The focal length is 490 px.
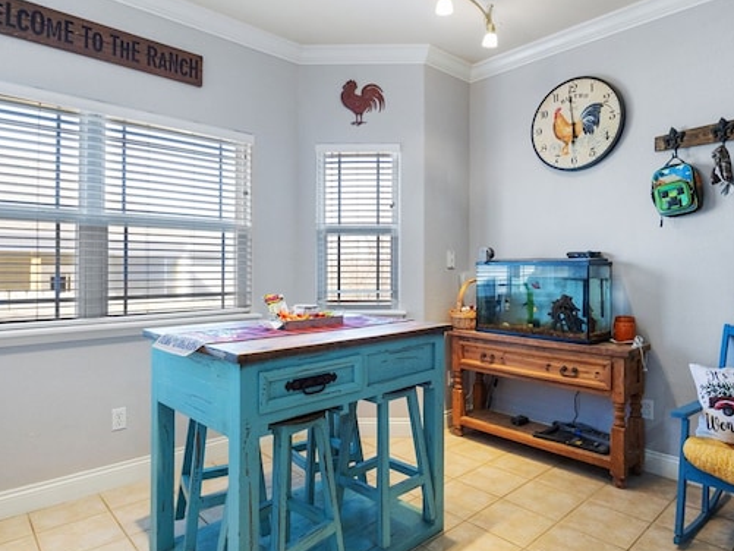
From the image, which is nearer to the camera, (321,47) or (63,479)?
(63,479)

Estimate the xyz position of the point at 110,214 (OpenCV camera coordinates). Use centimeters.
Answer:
(-135, -32, 257)

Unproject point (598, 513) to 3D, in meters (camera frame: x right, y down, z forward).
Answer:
(1.09, 1.13, 2.31)

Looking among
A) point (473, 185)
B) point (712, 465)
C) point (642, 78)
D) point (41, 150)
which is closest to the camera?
point (712, 465)

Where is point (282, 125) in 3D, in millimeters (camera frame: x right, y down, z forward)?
(-569, -1006, 3264)

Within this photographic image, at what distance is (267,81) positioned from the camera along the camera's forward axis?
10.4 feet

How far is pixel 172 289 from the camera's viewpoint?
9.24 ft

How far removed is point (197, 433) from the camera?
187 cm

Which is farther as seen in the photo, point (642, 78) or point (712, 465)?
point (642, 78)

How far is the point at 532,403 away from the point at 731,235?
1.56 metres

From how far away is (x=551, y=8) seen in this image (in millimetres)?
2806

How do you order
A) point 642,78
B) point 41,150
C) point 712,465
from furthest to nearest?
point 642,78, point 41,150, point 712,465

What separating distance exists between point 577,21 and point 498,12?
528mm

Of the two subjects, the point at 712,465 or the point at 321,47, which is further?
the point at 321,47

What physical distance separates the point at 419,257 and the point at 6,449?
98.3 inches

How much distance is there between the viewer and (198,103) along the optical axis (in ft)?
9.38

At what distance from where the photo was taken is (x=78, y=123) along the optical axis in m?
2.45

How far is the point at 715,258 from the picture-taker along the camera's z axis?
2.55m

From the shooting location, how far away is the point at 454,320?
3.34 m

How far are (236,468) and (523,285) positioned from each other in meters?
2.13

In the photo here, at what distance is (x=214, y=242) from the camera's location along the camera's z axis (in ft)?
9.80

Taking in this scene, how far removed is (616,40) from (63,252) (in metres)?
3.32

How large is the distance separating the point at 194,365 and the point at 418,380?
2.95 ft
